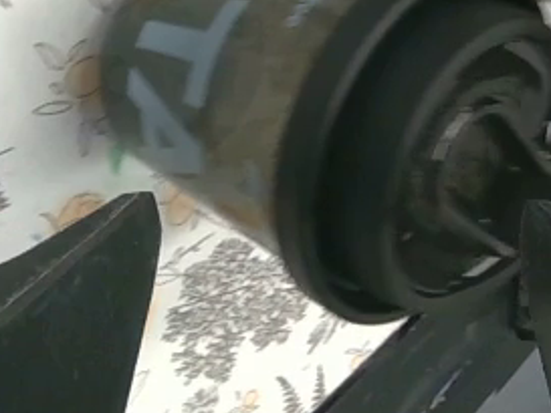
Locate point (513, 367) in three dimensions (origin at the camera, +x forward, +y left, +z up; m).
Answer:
(0.553, -0.166, -0.112)

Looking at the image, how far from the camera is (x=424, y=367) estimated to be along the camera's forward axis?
44.6 centimetres

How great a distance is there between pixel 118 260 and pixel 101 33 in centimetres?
10.8

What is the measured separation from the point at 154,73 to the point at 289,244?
63 millimetres

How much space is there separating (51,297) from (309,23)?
82 millimetres

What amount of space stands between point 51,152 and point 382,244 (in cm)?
10.9

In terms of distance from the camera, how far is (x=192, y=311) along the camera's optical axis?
288mm

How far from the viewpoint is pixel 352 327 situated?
0.37m

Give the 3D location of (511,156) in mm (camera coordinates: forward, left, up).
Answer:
(179, -55, 12)

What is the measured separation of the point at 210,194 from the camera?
7.41 inches

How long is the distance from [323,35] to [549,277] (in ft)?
0.21

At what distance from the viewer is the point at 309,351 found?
0.35 metres

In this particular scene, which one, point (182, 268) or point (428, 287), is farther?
point (182, 268)

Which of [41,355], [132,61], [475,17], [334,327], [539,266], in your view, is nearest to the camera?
[41,355]

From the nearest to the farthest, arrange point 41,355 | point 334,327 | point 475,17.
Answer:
point 41,355 < point 475,17 < point 334,327

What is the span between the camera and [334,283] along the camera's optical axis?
6.59 inches

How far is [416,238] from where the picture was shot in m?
0.17

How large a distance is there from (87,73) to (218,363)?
0.13 metres

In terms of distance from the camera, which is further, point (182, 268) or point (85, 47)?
point (182, 268)

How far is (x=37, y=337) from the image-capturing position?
0.328 feet

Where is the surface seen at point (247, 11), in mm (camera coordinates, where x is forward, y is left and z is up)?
(176, 6, 44)

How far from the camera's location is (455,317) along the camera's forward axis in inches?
17.89

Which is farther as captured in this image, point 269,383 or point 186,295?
point 269,383
